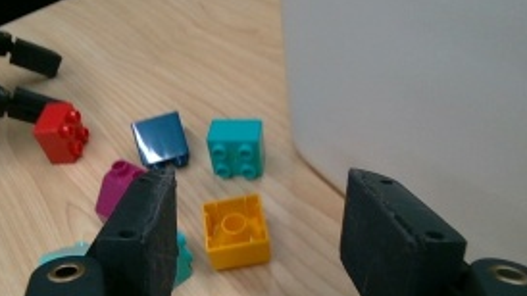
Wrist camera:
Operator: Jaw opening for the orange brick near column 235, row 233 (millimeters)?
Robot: Around 32 mm.
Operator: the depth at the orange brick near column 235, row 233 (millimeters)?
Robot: Around 214 mm.
